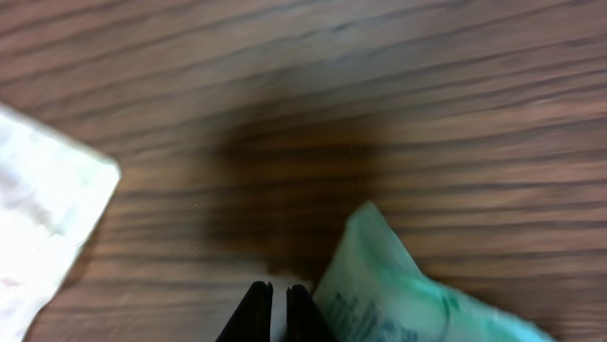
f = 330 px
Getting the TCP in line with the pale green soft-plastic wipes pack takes 0.037 meters right and 0.010 meters down.
